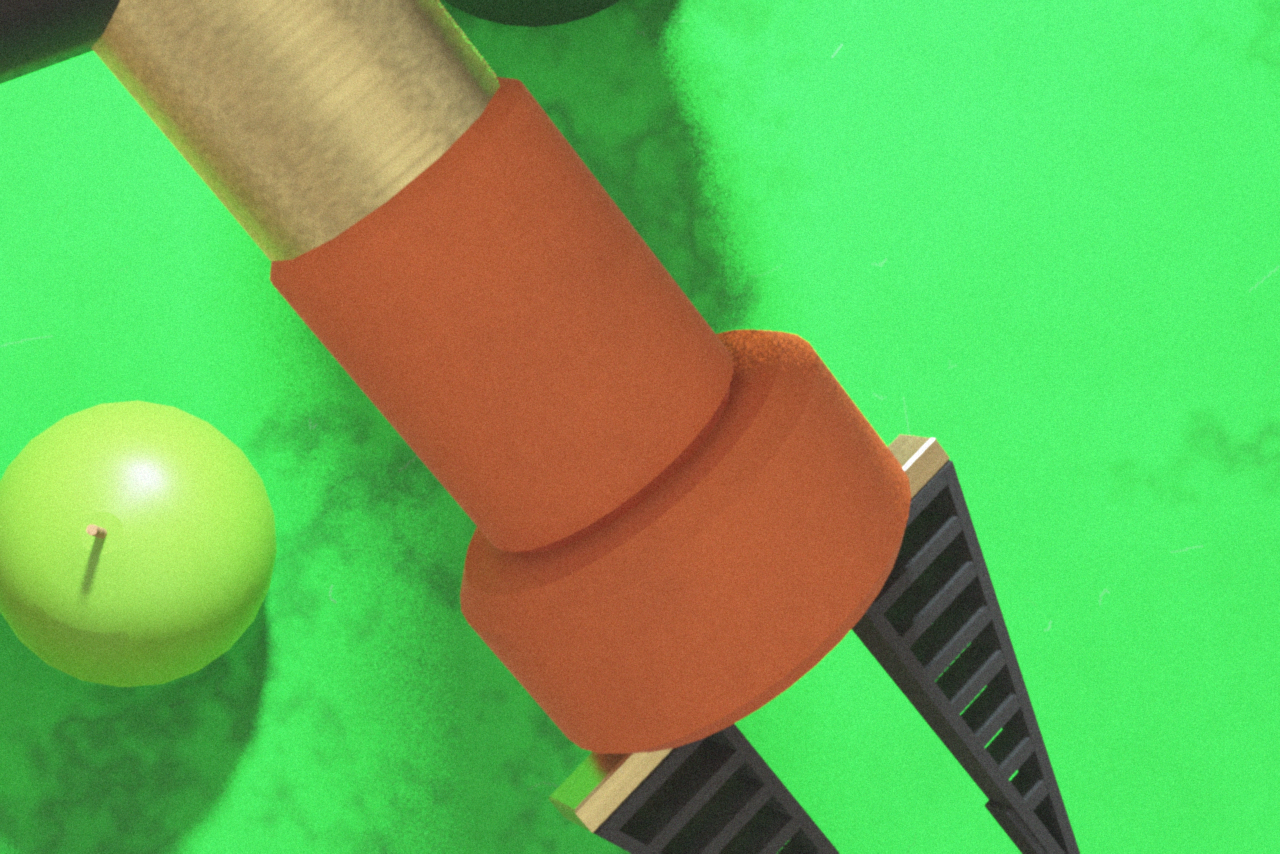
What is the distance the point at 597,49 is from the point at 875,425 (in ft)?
0.408

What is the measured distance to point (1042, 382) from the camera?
1.963 ft

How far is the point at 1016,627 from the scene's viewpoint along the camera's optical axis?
590 millimetres

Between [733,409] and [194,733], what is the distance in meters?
0.247

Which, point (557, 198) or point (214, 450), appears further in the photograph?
point (214, 450)

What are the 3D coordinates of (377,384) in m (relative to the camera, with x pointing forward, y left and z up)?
(0.381, 0.044, 0.007)

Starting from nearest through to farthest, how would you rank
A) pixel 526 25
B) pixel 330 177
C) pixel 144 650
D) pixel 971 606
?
pixel 330 177 < pixel 971 606 < pixel 144 650 < pixel 526 25

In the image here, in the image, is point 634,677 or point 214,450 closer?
point 634,677

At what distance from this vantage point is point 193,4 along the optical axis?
349 millimetres

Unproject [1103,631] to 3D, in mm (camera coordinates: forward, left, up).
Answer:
(590, -120, -53)

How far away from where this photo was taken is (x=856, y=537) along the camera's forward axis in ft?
1.270

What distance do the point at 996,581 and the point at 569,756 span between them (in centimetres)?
11.9

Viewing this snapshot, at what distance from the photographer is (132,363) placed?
59.8cm

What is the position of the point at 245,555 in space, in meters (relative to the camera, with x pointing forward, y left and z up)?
(0.544, 0.094, -0.031)

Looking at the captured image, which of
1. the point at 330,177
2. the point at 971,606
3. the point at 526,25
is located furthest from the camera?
the point at 526,25

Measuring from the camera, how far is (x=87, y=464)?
53.3 centimetres

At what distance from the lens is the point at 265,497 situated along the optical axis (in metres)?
0.560

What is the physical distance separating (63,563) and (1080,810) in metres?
0.261

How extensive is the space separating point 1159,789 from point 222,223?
0.284m

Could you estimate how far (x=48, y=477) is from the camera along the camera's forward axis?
534mm

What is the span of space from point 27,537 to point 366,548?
94 mm

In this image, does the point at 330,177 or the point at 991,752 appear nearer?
the point at 330,177

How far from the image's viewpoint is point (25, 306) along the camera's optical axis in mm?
599
